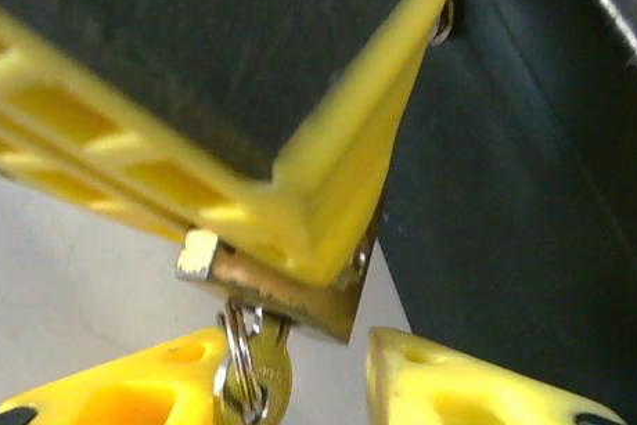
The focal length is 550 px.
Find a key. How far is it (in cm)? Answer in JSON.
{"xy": [249, 411], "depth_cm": 7.2}
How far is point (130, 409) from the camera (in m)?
0.074
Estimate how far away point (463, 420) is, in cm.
7.3
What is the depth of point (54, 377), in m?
0.109
